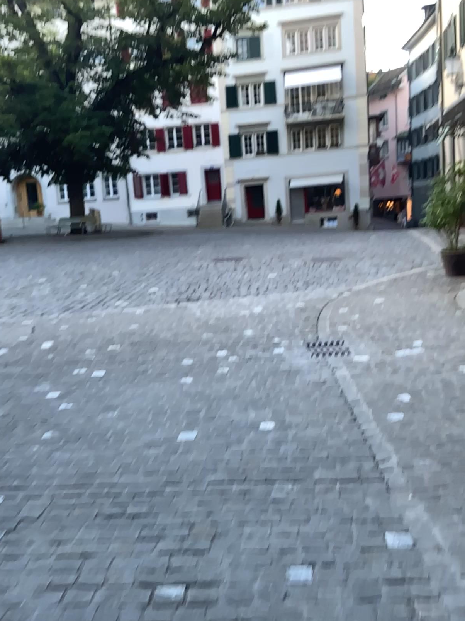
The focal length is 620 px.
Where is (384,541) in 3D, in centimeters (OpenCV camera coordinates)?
(59, 89, 242)

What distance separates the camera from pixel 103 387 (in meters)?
4.63

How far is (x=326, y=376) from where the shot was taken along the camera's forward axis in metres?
4.67

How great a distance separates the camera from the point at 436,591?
211cm

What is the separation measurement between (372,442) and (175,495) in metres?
1.14

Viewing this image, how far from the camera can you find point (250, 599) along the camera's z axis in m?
2.11

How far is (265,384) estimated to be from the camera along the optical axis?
455 cm

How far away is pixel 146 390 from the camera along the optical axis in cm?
454

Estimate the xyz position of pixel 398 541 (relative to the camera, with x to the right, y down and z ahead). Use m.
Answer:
(0.64, 0.89, 2.42)

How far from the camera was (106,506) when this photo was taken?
280cm

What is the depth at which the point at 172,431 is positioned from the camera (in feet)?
12.2

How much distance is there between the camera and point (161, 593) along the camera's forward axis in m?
2.16

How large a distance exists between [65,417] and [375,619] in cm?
256

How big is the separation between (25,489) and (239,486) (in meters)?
1.04

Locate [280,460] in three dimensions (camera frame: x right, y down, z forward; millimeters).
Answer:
(246, 775, 3226)
